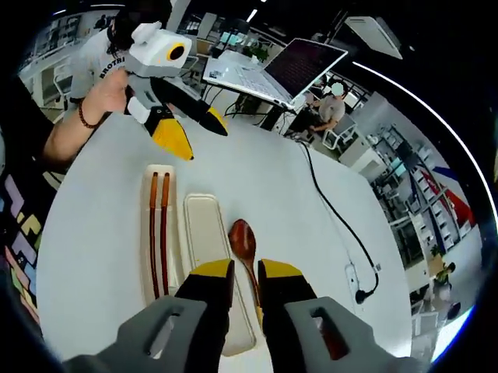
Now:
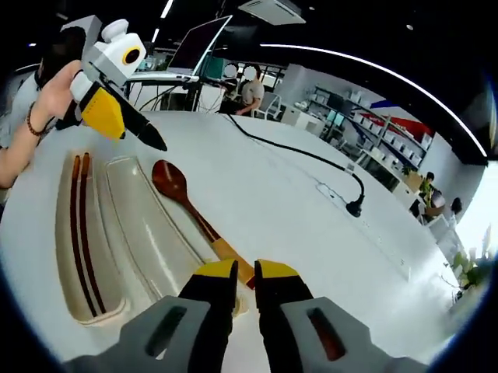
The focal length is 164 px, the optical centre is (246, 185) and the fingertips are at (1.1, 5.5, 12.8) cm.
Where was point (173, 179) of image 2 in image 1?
[247, 243]
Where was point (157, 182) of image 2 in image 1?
[233, 240]
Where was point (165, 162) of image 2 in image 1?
[245, 225]
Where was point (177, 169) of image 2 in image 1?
[252, 233]
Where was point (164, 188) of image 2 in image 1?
[237, 248]
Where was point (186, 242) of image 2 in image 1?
[241, 299]
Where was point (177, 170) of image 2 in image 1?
[252, 234]
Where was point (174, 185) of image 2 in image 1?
[246, 249]
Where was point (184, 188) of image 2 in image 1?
[253, 253]
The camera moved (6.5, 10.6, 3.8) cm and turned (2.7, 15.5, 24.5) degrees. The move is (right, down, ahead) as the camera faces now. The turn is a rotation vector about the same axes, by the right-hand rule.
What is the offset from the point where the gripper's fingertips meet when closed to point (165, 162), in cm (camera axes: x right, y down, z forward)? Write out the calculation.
Same point in image 1: (245, 225)
Lens distortion: small
Corrected for the turn = (245, 225) rotated by (-2.7, -15.5, -24.5) degrees = (220, 240)
Disparity in y = 240 - 162 = 78 px
Pixels from centre = 240 - 185 = 55 px
Depth = (focal length · move down - pixels from centre · move ahead) / disparity = (164 · 10.6 - 55 · 3.8) / 78 = (1738.4 - 209) / 78 = 1529.4 / 78 = 19.6 cm
Right of the camera ≈ -10.8 cm
Down from the camera ≈ -3.1 cm
From the fingertips = (right, down, depth) - fingertips = (-10.8, -3.1, 19.6) - (1.1, 5.5, 12.8) = (-11.9, -8.6, 6.8) cm
Is that point where the fingertips would close? no
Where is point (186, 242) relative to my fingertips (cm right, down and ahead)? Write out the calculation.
Same point in image 1: (241, 299)
Lens distortion: too large to triangulate
Depth by eye ≈ 13.4 cm
Right of the camera ≈ -5.4 cm
Down from the camera ≈ 5.1 cm
From the fingertips = (right, down, depth) - fingertips = (-5.4, 5.1, 13.4) - (1.1, 5.5, 12.8) = (-6.5, -0.4, 0.6) cm
Is that point where the fingertips would close? no
